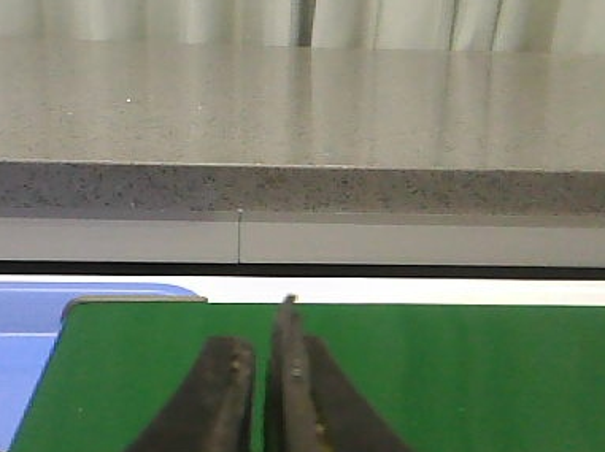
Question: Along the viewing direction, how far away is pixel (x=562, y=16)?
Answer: 111.5 cm

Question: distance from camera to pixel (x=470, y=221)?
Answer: 62.6 cm

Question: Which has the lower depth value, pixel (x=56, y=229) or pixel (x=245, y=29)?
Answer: pixel (x=56, y=229)

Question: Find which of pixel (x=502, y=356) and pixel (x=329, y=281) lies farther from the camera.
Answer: pixel (x=329, y=281)

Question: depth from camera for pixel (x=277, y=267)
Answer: 63.9 cm

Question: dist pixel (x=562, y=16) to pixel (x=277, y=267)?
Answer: 69.7 cm

